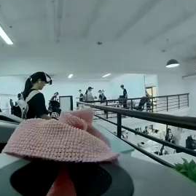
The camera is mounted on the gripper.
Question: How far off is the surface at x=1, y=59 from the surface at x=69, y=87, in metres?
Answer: About 3.366 metres.

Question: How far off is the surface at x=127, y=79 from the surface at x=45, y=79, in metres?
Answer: About 5.587 metres.

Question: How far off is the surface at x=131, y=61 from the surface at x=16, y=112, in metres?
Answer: About 5.242 metres.

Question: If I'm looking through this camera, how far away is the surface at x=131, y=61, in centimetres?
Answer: About 520.1 centimetres.

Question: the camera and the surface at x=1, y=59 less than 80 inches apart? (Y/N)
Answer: N.

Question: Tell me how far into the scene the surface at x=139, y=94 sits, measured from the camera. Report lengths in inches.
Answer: About 254.4 inches.

